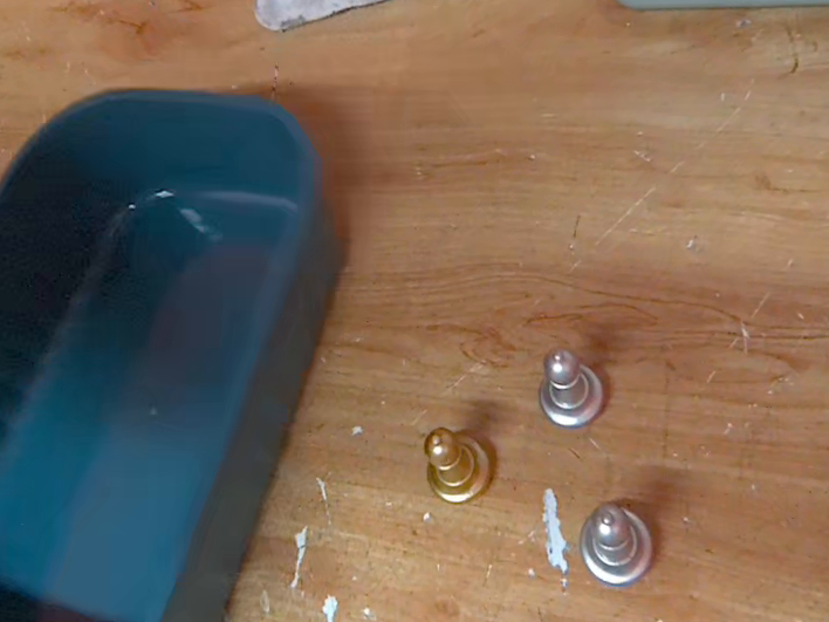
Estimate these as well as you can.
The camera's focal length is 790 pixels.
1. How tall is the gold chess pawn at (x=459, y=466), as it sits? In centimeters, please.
3.9 cm
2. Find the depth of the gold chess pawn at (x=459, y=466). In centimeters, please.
30.2 cm
